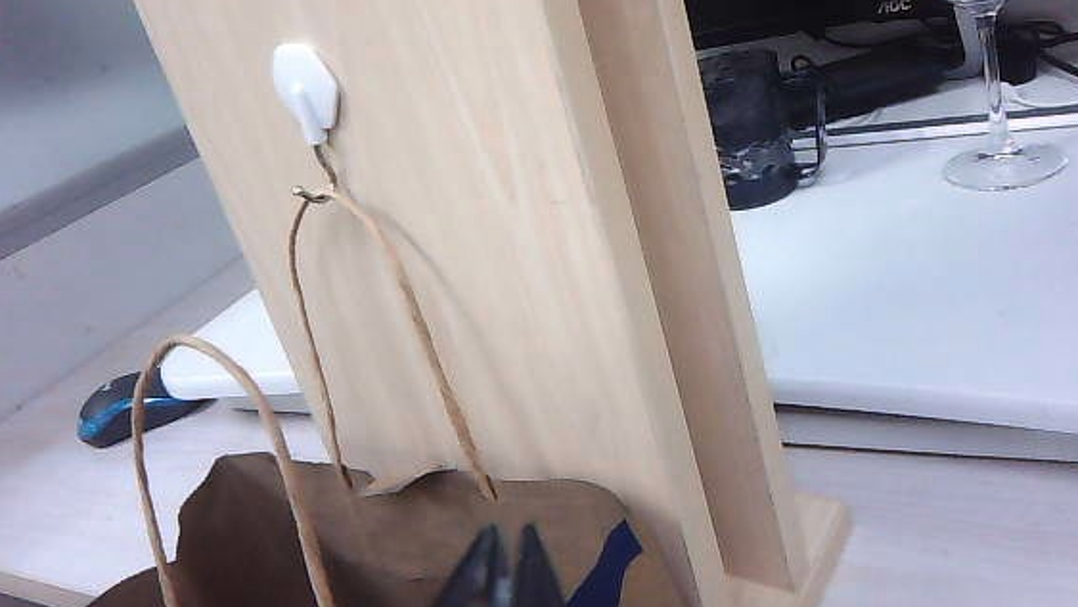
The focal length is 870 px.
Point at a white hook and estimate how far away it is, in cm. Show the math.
Position in the image: (305, 85)
Edges: (281, 45), (330, 127)
Span in the image = sqrt((330 - 281)^2 + (127 - 45)^2) = 96 px
Real span: about 3.1 cm
Distance from the camera = focal length * real span / span in the image = 870 * 3.1 / 96 = 28.1 cm
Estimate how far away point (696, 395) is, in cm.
34.0
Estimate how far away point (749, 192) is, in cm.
62.5
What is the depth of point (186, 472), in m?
0.615
